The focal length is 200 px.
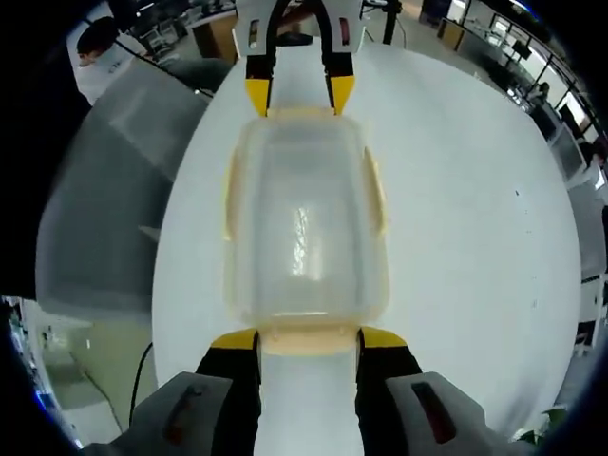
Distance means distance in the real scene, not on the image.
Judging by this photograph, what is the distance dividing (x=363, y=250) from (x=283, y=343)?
0.333 ft

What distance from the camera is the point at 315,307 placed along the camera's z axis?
15.3 cm

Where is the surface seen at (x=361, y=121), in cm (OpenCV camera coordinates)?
(7.8, -16.6, 25.4)

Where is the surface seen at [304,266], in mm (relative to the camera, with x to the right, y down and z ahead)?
(-3, 26, 164)

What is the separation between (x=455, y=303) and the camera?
18.2cm

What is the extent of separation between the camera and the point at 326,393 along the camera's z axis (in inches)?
6.47

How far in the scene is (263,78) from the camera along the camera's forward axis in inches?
4.95

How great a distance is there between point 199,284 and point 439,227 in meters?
0.29

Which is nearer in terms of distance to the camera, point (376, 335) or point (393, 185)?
point (376, 335)

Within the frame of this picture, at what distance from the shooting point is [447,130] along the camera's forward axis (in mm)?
254

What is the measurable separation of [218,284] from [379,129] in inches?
11.50

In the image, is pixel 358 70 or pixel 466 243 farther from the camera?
pixel 358 70

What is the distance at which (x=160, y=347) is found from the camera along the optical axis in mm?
179

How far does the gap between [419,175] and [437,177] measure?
0.03 meters

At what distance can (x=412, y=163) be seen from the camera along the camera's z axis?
0.762 feet

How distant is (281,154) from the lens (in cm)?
18.9

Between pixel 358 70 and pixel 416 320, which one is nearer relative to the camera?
pixel 416 320
